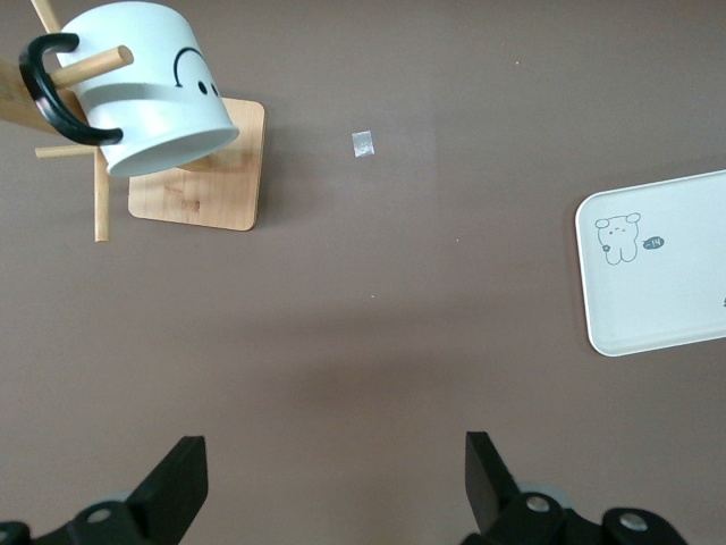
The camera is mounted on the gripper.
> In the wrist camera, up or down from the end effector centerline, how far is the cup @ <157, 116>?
up: 151mm
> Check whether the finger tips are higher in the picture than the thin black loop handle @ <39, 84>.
no
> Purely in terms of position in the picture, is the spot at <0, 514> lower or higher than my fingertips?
lower
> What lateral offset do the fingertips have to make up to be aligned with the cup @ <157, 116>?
left: 117mm
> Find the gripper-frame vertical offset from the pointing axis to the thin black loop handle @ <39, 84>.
up: 155mm
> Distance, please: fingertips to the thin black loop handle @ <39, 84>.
233mm
